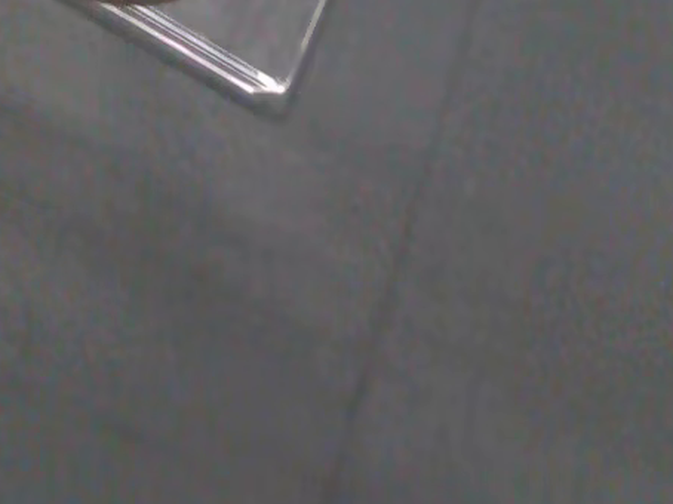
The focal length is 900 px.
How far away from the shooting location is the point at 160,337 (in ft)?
1.051

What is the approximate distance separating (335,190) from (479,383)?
101 mm

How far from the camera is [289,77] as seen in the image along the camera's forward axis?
0.390 meters

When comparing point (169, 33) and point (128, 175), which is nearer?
point (128, 175)

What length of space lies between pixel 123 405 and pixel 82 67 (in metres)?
0.131

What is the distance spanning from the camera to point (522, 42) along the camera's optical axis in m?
0.470

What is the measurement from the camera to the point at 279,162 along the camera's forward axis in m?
0.371

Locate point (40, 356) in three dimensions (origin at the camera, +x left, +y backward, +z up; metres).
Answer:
(0.097, -0.299, -0.035)

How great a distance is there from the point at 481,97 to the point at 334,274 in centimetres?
13.4

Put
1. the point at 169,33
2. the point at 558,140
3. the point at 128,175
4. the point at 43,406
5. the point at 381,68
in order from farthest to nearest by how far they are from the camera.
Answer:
the point at 558,140 → the point at 381,68 → the point at 169,33 → the point at 128,175 → the point at 43,406

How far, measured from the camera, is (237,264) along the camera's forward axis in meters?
0.345

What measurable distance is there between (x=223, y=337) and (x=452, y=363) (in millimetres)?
101

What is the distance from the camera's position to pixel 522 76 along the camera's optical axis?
0.460 m

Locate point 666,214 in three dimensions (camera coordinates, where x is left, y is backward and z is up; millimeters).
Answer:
(-170, -472, 20)

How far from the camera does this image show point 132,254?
1.072 feet

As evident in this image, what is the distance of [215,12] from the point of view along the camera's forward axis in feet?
1.261

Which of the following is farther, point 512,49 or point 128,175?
point 512,49

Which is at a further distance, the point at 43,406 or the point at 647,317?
the point at 647,317

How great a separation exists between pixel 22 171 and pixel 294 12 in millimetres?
148

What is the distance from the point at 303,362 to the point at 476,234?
11.1cm

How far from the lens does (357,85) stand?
407 mm

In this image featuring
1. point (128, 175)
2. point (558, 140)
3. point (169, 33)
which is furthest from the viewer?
point (558, 140)

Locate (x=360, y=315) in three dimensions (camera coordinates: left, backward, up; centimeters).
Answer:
(-1.0, -36.3, -2.5)
